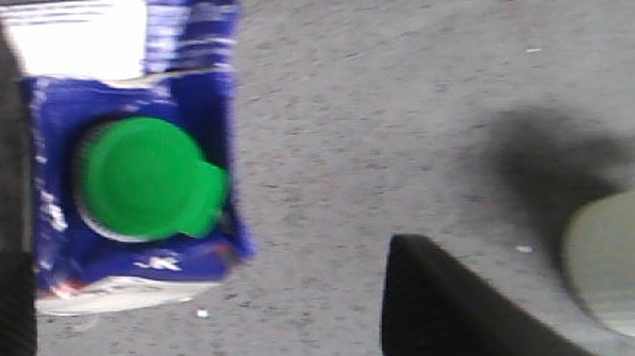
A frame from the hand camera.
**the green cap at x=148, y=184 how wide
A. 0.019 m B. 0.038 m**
B

